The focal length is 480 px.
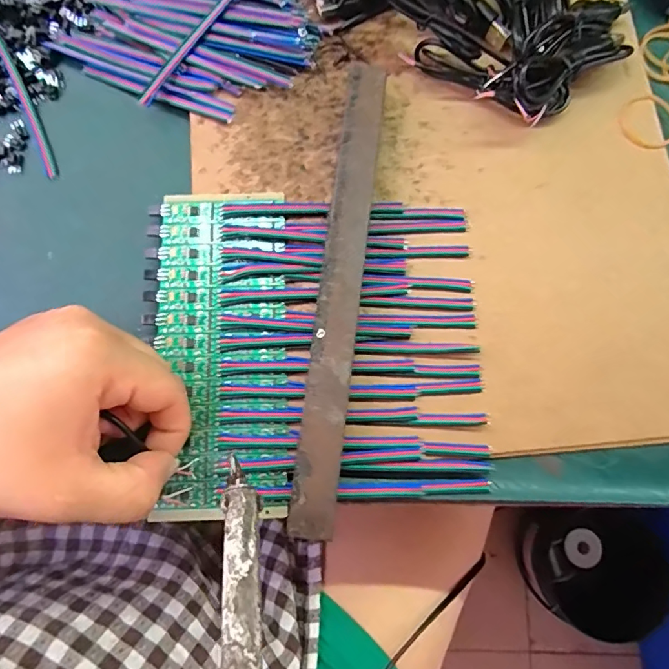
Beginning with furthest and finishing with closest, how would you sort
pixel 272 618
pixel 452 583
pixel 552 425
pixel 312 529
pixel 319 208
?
pixel 452 583 > pixel 272 618 > pixel 319 208 > pixel 552 425 > pixel 312 529

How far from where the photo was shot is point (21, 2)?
0.923ft

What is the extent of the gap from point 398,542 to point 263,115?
0.316 meters

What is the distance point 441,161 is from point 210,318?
151 millimetres

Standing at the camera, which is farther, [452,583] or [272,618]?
[452,583]

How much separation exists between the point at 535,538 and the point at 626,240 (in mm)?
793

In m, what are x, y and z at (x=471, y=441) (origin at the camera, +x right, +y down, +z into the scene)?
(0.066, 0.051, 0.231)

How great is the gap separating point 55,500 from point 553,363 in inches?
8.73

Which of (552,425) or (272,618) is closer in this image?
(552,425)

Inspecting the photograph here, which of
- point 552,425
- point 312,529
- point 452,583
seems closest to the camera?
point 312,529

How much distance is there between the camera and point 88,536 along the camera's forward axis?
0.355 metres

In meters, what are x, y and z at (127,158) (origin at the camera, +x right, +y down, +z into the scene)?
(-0.116, -0.099, 0.270)

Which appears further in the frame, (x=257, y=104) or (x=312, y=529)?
(x=257, y=104)

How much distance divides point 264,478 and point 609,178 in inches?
9.42

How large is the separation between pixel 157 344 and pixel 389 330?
0.117 meters

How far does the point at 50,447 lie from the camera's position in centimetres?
16.8

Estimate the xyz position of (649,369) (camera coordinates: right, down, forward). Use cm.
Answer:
(15.3, 1.7, 23.3)

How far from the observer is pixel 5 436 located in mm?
165

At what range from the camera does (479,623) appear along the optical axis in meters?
0.919

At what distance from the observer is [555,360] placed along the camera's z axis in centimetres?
23.7

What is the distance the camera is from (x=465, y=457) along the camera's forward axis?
0.230m

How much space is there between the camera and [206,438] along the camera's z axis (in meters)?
0.232

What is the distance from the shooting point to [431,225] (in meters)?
0.255
